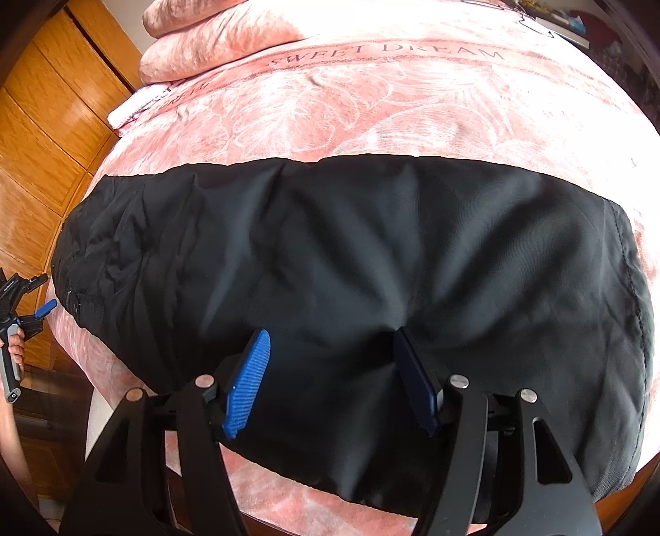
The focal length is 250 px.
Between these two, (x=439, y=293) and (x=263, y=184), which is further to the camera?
(x=263, y=184)

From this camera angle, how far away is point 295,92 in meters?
0.268

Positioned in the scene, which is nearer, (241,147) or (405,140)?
(405,140)

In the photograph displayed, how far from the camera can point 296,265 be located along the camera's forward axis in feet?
0.449

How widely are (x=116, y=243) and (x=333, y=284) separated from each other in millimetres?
252

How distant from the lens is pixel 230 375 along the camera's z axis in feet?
0.260

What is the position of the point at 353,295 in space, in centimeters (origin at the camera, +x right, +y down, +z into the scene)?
(1.1, 1.2, 12.5)

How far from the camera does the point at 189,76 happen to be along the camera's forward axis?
492 mm

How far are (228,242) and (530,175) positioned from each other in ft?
0.674

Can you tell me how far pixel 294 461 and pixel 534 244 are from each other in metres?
0.171

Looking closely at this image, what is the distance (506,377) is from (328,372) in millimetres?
90

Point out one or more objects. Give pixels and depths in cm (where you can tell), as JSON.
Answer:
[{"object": "pants", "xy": [350, 256], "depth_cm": 13.1}, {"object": "wooden wardrobe", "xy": [41, 124]}, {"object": "pink floral blanket", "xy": [350, 106], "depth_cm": 22.7}]

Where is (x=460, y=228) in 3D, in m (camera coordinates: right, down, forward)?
(0.067, -0.022, 0.119)

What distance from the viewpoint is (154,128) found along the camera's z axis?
404 millimetres

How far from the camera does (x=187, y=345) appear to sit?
140 mm

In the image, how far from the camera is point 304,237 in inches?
5.49

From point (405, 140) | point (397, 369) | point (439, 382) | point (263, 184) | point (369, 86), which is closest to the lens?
point (439, 382)

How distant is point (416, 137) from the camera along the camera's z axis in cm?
18.8
